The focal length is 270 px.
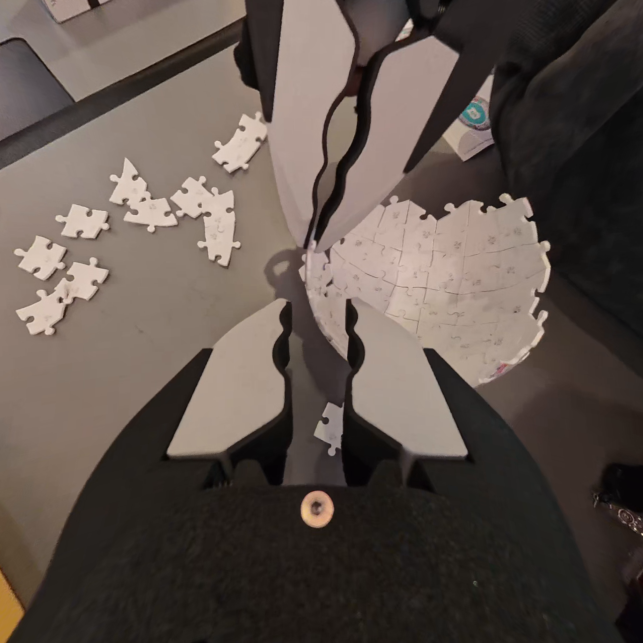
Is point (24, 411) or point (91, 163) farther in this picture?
point (91, 163)

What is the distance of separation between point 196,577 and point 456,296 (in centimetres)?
20.9

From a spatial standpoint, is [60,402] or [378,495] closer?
[378,495]

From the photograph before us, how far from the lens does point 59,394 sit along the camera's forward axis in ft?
0.649

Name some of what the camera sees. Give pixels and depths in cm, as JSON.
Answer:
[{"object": "grey table", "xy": [139, 382], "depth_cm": 20.4}, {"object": "half-built puzzle ball", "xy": [435, 285], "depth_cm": 21.1}, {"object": "white box", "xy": [476, 139], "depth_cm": 27.0}]

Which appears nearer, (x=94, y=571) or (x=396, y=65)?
(x=94, y=571)

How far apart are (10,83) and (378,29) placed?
1.131ft

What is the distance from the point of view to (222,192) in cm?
23.9

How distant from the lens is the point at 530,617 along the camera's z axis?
0.038 metres

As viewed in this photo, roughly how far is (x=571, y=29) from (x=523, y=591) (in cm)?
24.6

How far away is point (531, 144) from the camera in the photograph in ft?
0.618

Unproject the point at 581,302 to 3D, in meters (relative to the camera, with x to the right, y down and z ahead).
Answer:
(0.235, -0.017, 0.244)

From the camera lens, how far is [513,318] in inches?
6.35

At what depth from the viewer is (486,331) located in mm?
174

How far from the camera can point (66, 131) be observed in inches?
9.36

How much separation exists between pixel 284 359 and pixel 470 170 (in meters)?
0.277

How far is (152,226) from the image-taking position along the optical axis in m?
0.226

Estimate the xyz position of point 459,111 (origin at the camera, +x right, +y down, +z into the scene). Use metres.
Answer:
(0.054, -0.082, 0.106)
